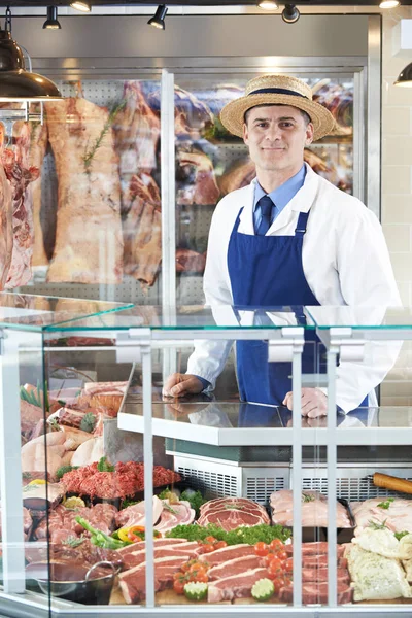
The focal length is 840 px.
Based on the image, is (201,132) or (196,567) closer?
(196,567)

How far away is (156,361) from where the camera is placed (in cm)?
213

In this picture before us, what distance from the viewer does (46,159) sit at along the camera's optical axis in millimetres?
5312

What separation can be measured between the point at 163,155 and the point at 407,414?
339cm

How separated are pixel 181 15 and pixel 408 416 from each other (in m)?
3.68

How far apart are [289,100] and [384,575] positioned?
2331 mm

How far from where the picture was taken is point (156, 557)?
1978mm

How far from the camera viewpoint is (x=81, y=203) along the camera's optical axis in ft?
17.5

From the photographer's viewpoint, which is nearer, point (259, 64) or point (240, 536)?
point (240, 536)

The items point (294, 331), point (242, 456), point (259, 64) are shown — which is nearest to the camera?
point (294, 331)

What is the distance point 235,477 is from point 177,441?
23 centimetres

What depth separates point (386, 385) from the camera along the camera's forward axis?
217 cm

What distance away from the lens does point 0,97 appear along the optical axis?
3412mm

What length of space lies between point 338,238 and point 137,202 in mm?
2144

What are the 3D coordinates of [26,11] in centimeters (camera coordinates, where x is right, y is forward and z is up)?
(-115, 539, 190)

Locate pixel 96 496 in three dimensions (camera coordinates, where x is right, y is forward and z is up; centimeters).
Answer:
(-28, 213, -47)

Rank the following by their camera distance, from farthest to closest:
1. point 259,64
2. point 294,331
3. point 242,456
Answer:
point 259,64 → point 242,456 → point 294,331

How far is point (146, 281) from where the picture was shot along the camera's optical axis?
5402mm

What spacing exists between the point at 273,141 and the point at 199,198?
1.57m

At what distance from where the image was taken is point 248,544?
81.5 inches

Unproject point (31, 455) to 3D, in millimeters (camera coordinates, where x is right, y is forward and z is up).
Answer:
(-407, 1966, -342)

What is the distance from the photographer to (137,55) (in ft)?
17.1

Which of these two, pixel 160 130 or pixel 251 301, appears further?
pixel 160 130
